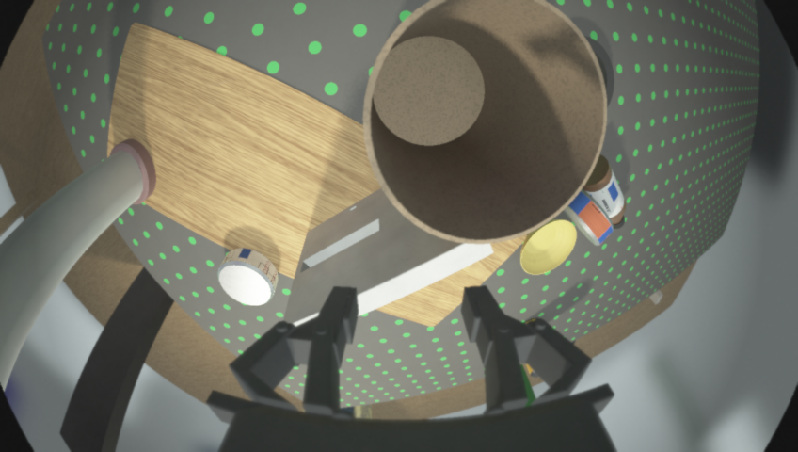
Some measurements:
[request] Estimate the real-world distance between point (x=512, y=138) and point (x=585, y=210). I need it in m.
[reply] 0.16 m
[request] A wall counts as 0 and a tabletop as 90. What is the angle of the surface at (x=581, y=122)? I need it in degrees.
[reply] 0°
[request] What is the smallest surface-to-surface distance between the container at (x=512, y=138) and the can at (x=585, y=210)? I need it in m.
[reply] 0.15 m
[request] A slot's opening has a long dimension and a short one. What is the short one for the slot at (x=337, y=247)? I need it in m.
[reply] 0.02 m
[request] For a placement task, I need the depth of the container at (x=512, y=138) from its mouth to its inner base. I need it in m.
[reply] 0.16 m
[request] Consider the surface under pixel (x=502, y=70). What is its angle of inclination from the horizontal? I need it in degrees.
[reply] 89°
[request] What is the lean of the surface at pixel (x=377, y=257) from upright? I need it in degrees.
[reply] 0°
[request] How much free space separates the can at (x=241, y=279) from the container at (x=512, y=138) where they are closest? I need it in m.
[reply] 0.22 m
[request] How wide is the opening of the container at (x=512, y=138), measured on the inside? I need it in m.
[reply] 0.12 m
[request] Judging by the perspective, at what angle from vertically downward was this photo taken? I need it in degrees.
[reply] 34°
